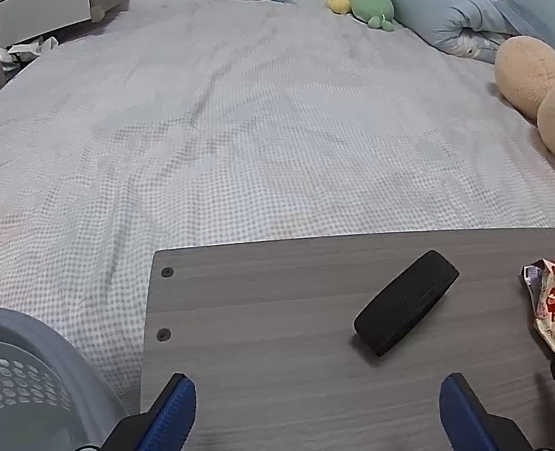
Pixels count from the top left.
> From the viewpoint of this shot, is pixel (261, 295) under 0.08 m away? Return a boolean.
False
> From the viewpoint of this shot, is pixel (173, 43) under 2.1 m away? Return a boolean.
True
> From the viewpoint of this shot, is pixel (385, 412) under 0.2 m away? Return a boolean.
True
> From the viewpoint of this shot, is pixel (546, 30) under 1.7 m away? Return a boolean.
True
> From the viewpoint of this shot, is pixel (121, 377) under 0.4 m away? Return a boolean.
True
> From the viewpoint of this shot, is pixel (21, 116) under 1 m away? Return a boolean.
True
